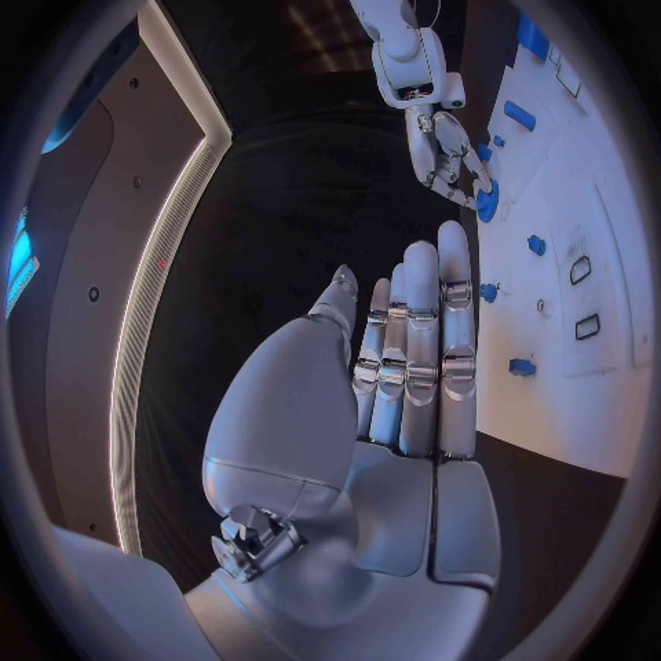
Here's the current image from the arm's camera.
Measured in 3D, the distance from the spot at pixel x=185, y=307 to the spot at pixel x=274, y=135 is 99.3 cm.
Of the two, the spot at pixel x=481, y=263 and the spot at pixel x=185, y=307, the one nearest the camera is the spot at pixel x=481, y=263.
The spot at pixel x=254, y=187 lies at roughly 86.6 cm from the camera.
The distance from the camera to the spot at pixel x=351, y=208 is 75.5 cm.
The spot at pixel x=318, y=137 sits 84.4 cm from the camera.
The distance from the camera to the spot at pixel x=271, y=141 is 89.9 cm.
